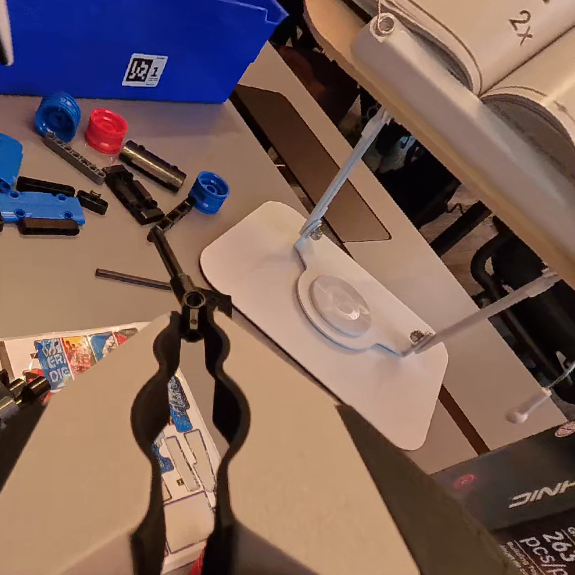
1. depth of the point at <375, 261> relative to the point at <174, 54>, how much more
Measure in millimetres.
76 mm
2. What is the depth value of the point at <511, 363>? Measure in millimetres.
547 mm
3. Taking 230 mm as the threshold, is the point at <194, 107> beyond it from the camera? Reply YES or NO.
YES
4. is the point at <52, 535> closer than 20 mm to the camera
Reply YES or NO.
NO
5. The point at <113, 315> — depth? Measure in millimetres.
285 mm
